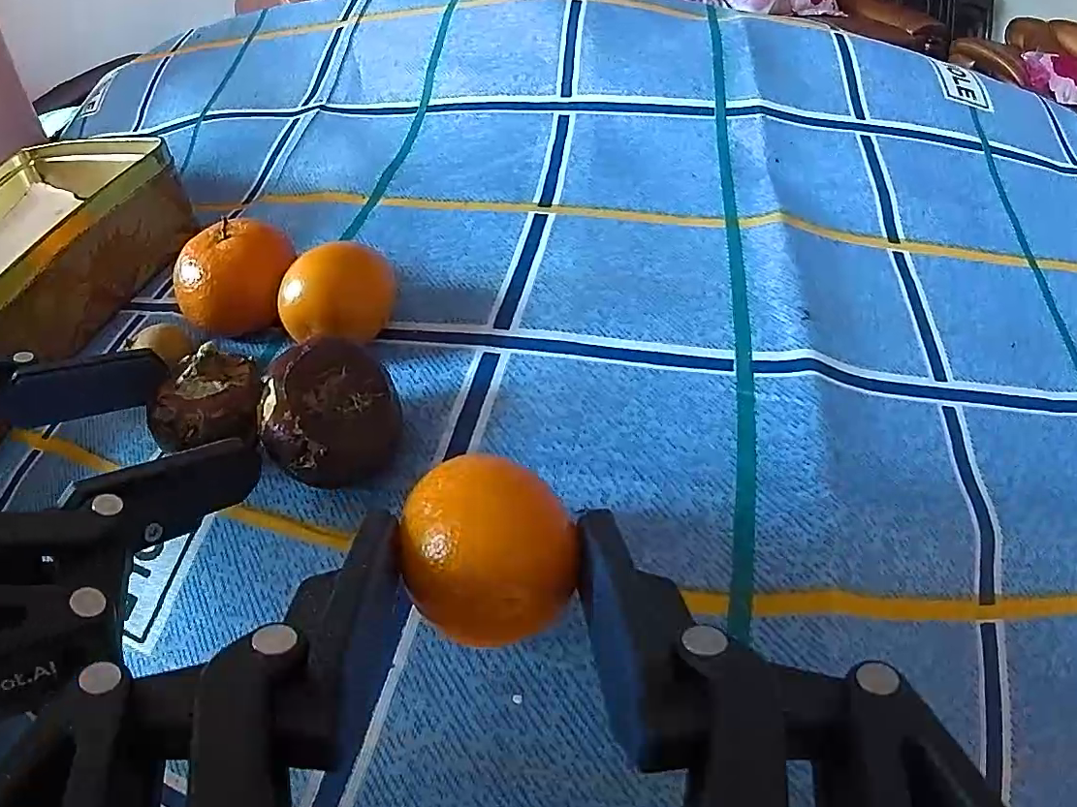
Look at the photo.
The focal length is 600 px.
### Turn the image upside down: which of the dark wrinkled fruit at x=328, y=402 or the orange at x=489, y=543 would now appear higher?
The orange

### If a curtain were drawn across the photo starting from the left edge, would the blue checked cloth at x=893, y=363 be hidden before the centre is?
No

